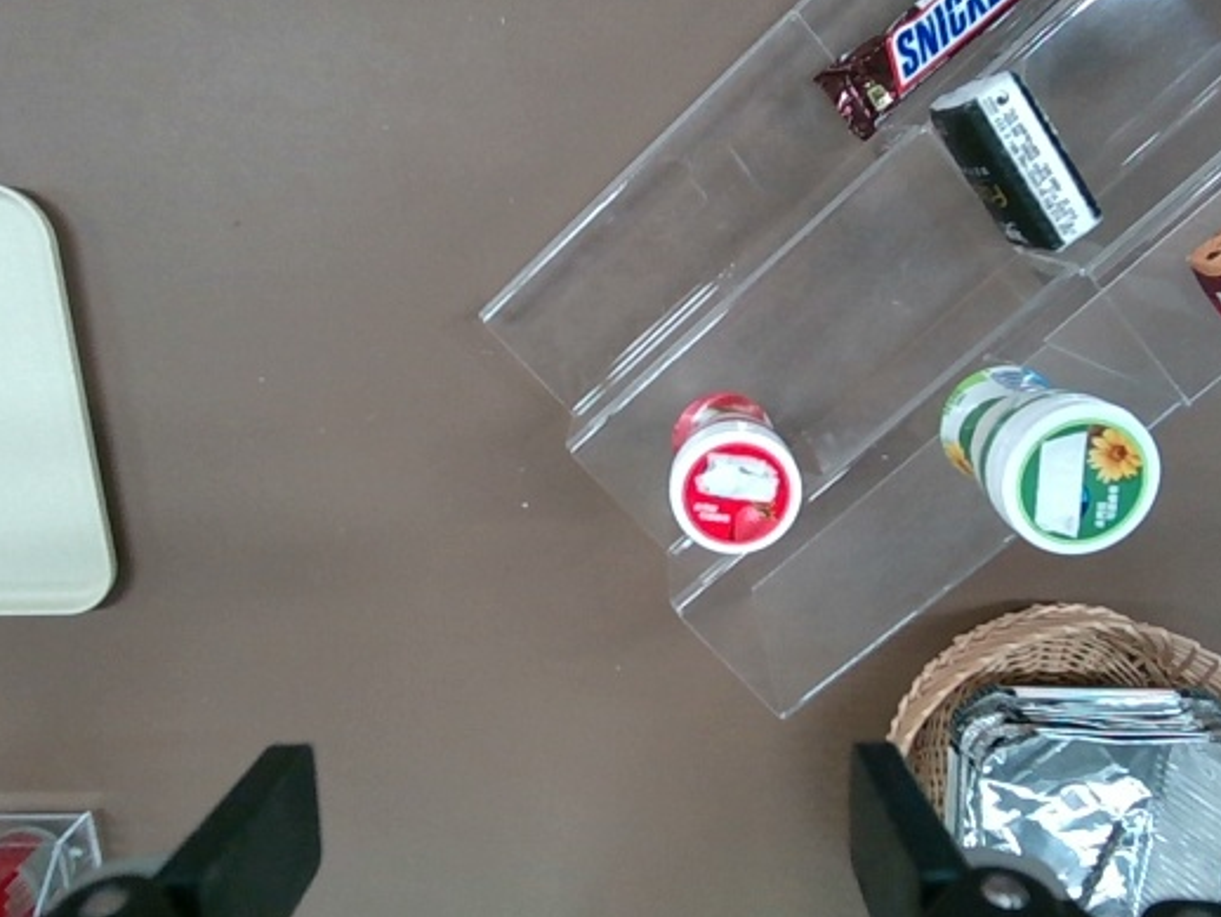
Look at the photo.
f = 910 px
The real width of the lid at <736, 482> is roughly 0.054 metres.
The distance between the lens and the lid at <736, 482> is 0.375 metres.
